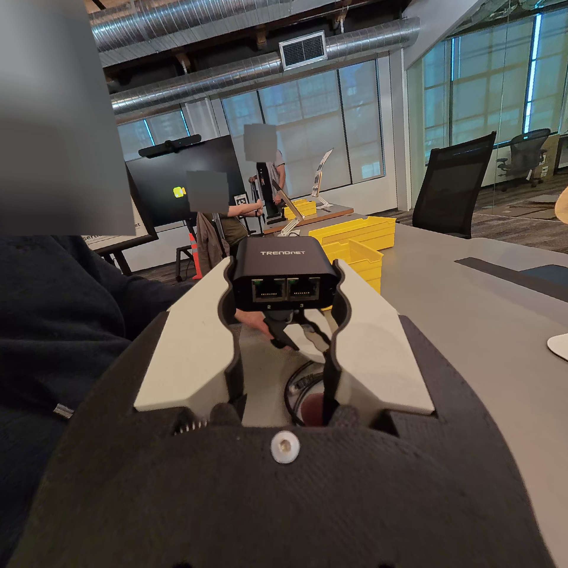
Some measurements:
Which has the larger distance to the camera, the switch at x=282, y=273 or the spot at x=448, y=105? the spot at x=448, y=105
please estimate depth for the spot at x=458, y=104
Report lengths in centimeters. ~458.4 cm
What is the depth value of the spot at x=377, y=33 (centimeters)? ~365.4 cm
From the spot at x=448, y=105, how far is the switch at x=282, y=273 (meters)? ~6.471 m
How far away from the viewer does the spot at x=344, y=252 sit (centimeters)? ~69.7 cm
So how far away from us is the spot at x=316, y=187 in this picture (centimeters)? ~237.4 cm
